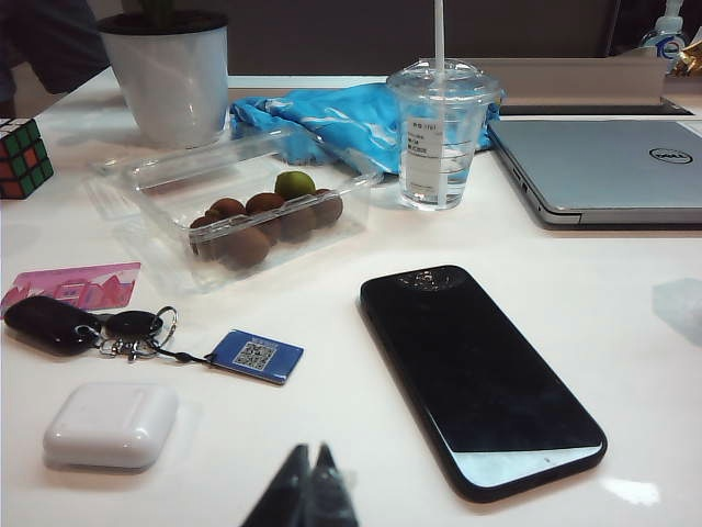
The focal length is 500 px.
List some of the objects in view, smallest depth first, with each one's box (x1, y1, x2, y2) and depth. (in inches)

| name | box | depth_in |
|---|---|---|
| white earbuds case | [44, 383, 178, 469] | 9.2 |
| black smartphone | [361, 266, 607, 502] | 9.9 |
| blue key tag | [205, 329, 303, 384] | 11.5 |
| black car key | [4, 295, 102, 356] | 11.8 |
| black car key | [104, 311, 163, 340] | 12.3 |
| brown fruit | [190, 215, 219, 260] | 13.0 |
| brown fruit | [219, 227, 270, 268] | 13.7 |
| pink card | [0, 262, 140, 315] | 14.0 |
| brown fruit | [281, 208, 316, 242] | 14.5 |
| brown fruit | [312, 189, 343, 228] | 14.9 |
| clear plastic cup | [387, 59, 500, 210] | 15.5 |
| brown fruit | [246, 192, 285, 215] | 15.7 |
| brown fruit | [205, 198, 247, 218] | 15.7 |
| rubik's cube | [0, 117, 54, 199] | 18.2 |
| gray laptop | [488, 120, 702, 226] | 18.6 |
| clear plastic container | [101, 128, 382, 292] | 18.9 |
| white plant pot | [99, 21, 228, 148] | 20.4 |
| blue plastic bag | [230, 83, 491, 173] | 22.3 |

